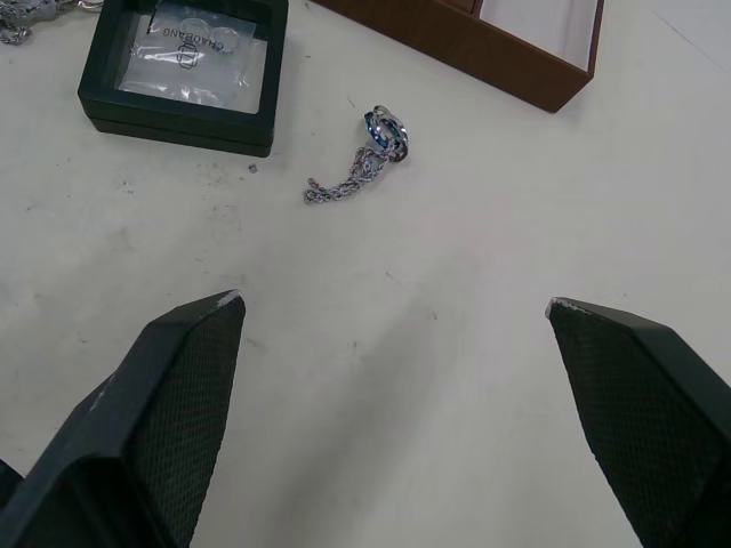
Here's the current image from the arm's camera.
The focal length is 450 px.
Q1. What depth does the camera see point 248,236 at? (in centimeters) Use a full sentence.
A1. In this image, the depth of point 248,236 is roughly 17 centimeters.

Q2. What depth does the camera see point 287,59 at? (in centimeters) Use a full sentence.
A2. In this image, the depth of point 287,59 is roughly 20 centimeters.

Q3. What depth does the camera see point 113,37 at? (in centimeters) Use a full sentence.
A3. In this image, the depth of point 113,37 is roughly 16 centimeters.

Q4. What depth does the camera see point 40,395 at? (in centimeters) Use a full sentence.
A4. In this image, the depth of point 40,395 is roughly 14 centimeters.

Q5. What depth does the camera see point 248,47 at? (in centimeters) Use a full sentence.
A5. In this image, the depth of point 248,47 is roughly 19 centimeters.

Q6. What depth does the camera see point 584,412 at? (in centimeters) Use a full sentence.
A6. In this image, the depth of point 584,412 is roughly 9 centimeters.

